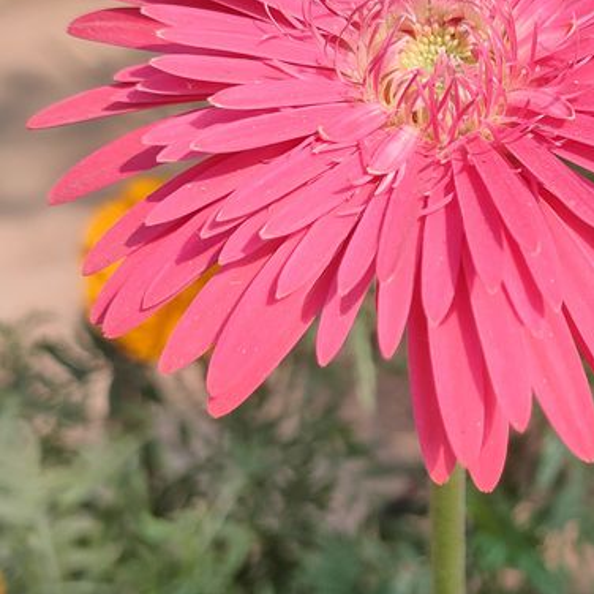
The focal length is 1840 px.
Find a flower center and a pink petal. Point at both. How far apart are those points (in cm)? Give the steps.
Flower center: pixel (435, 54), depth ~ 26.2 cm
Pink petal: pixel (427, 402), depth ~ 23.0 cm
Gap across the image ~ 4.8 cm
Depth gap = 26.2 - 23.0 = 3.2 cm
Total distance = sqrt(gap across the image**2 + depth gap**2) = sqrt(4.8**2 + 3.2**2) = 5.8 cm
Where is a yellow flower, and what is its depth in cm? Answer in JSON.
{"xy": [92, 285], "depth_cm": 39.7}
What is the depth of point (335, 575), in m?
0.377
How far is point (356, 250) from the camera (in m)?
0.229
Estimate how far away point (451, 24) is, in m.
0.266
